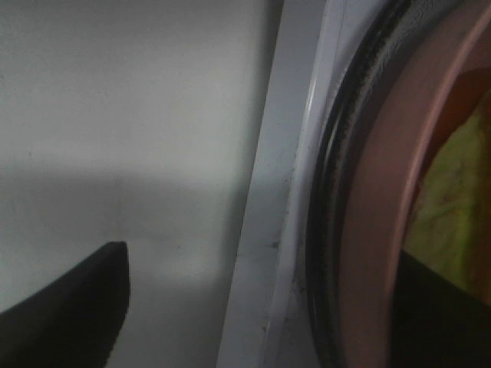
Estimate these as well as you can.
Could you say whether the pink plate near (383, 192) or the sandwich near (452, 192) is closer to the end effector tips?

the pink plate

